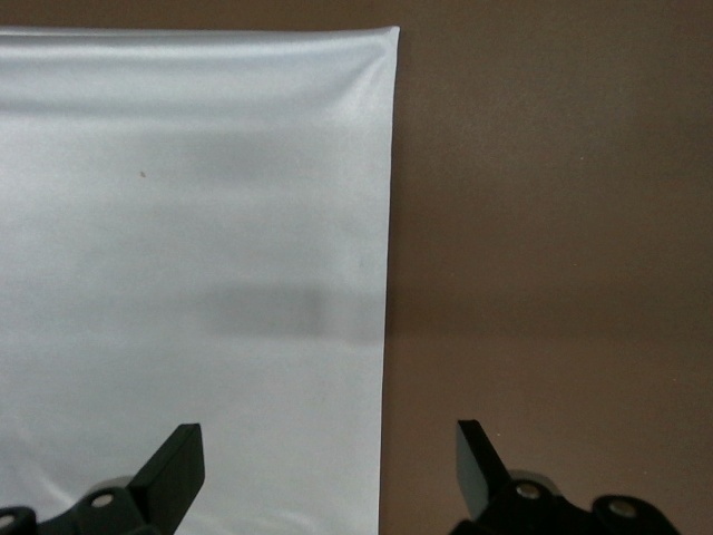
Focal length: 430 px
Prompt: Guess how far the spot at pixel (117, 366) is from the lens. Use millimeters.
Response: 292 mm

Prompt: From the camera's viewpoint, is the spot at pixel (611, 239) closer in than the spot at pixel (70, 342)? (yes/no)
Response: yes

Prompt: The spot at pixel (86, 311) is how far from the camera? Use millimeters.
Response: 282 mm

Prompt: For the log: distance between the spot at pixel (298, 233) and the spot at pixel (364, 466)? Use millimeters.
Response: 170 mm

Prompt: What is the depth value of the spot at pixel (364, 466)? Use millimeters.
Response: 300 mm

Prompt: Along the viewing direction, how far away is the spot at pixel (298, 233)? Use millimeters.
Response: 258 mm

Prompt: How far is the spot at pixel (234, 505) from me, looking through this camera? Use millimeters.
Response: 319 mm

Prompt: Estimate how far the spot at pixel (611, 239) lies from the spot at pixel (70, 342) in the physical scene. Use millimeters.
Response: 350 mm

